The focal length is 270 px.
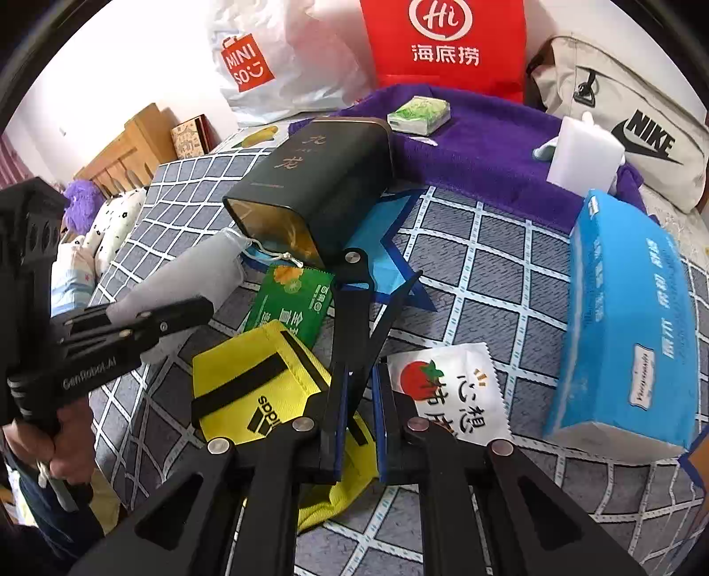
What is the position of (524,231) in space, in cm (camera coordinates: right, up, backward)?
(12.8, 5.5, -17.9)

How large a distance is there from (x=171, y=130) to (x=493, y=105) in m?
0.897

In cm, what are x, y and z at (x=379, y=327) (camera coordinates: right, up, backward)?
(1.1, -1.5, -15.5)

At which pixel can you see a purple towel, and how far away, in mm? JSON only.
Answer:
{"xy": [487, 146], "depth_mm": 240}

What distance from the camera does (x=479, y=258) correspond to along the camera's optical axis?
0.171 metres

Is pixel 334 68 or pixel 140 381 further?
pixel 334 68

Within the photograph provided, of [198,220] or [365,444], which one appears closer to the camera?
[365,444]

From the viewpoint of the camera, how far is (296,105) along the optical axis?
0.334 metres

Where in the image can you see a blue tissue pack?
(625,319)

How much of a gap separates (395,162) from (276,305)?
5.98 inches

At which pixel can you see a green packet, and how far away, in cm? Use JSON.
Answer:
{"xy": [292, 301], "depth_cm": 17.2}

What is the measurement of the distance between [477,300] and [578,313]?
2.59 inches

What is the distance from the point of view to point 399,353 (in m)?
0.148

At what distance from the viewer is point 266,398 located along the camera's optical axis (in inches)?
4.92

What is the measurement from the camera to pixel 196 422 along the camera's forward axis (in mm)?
113

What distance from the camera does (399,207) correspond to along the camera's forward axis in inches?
8.20

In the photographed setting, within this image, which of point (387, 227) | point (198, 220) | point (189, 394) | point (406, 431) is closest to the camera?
point (406, 431)

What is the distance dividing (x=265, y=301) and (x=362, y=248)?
78 mm

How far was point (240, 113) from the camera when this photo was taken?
0.383 m

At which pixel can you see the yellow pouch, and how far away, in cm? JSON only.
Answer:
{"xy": [248, 380], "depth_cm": 12.9}

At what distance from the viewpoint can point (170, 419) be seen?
139 millimetres

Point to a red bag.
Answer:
(443, 44)
